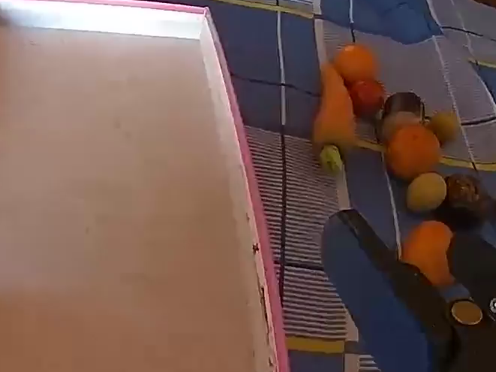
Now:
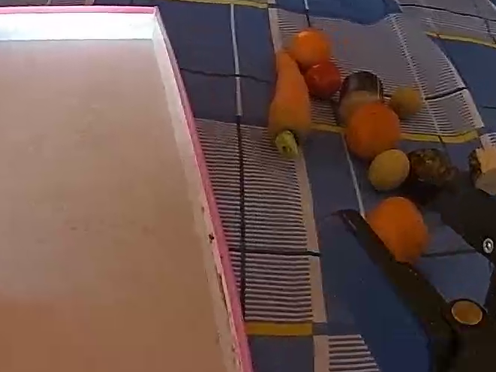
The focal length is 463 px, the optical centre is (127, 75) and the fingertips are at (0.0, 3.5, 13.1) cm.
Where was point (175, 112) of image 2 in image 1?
[221, 116]
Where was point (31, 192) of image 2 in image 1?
[69, 187]
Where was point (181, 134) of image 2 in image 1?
[228, 139]
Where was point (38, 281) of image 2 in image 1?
[71, 280]
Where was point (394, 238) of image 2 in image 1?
[426, 258]
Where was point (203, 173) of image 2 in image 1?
[251, 181]
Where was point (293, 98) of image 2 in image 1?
[338, 113]
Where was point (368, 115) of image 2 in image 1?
[409, 136]
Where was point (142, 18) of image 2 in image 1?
[191, 17]
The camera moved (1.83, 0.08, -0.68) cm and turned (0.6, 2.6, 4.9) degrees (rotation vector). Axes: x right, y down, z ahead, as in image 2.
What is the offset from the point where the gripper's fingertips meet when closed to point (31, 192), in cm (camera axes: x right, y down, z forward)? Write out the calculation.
Same point in image 1: (69, 187)
Lens distortion: too large to triangulate
Depth ≈ 25.8 cm
Right of the camera ≈ -5.6 cm
Down from the camera ≈ 6.8 cm
From the fingertips = (right, down, depth) - fingertips = (-5.6, 6.8, 25.8) - (0.0, 3.5, 13.1) = (-5.6, 3.3, 12.7) cm
Between the fingers? no
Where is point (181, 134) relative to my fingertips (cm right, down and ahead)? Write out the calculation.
Same point in image 1: (228, 139)
Lens distortion: small
Corrected for the turn = (228, 139) rotated by (-0.6, -2.6, -4.9) degrees = (212, 135)
Shift in x = 212 - 181 = 31 px
Pixels from centre = 212 - 127 = 85 px
Depth = (focal length × move right - pixels from centre × move ahead) / shift = (463 × 1.83 - 85 × (-0.68)) / 31 = (847.29 - (-57.8)) / 31 = 905.09 / 31 = 29.2 cm
Right of the camera = (x - centre x) × depth / focal length = (181 - 127) × 29.2 / 463 = 3.4 cm
Down from the camera = (y - centre y) × depth / focal length = (134 - 75) × 29.2 / 463 = 3.7 cm
From the fingertips = (right, down, depth) - fingertips = (3.4, 3.7, 29.2) - (0.0, 3.5, 13.1) = (3.4, 0.2, 16.1) cm
Between the fingers? no
